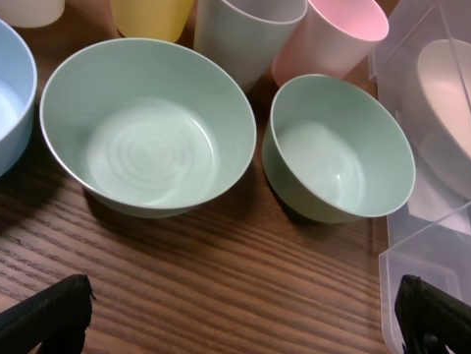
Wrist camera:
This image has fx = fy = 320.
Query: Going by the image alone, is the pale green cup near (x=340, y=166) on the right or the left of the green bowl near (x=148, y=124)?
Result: Right
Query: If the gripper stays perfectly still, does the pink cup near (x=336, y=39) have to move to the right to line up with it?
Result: No
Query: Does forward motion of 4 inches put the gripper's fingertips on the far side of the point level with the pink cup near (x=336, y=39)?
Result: No
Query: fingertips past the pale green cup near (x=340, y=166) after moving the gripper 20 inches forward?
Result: Yes
